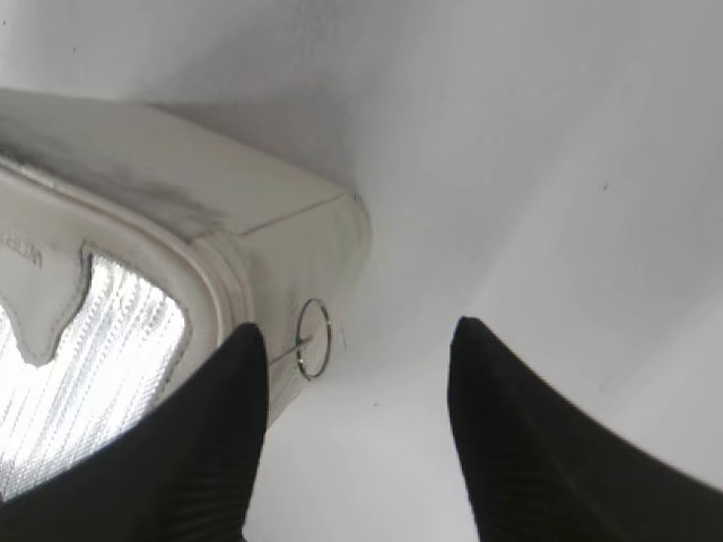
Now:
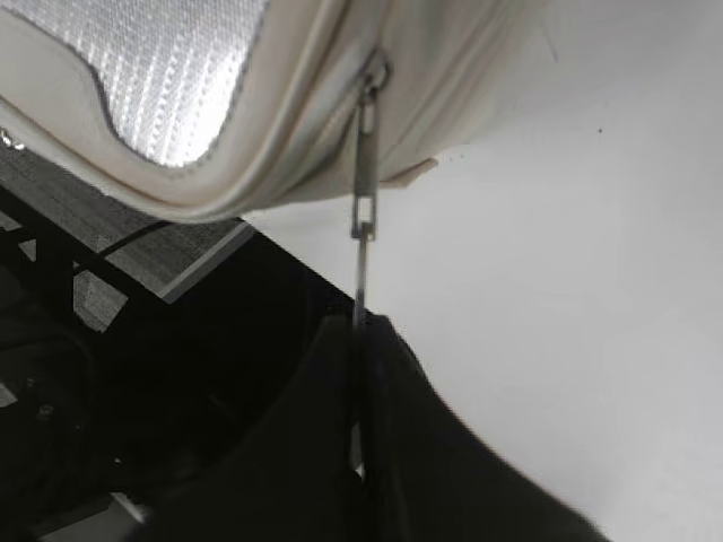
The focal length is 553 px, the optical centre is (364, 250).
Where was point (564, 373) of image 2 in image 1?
out of view
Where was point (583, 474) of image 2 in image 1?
out of view
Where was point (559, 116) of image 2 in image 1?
[349, 413]
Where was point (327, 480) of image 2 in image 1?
on the gripper
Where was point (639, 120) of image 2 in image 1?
[398, 427]
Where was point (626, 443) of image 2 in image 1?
out of view
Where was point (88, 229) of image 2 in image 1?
out of view
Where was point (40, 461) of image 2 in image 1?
out of view
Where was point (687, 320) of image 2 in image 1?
out of view
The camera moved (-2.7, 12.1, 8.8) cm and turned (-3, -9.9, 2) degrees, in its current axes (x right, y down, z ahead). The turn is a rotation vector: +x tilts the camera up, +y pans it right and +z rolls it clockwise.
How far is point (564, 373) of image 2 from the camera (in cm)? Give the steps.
In image 1: out of view, so can't triangulate
Depth by eye ≈ 23.4 cm
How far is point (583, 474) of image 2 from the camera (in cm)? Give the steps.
In image 1: out of view, so can't triangulate
Depth by eye ≈ 24.2 cm
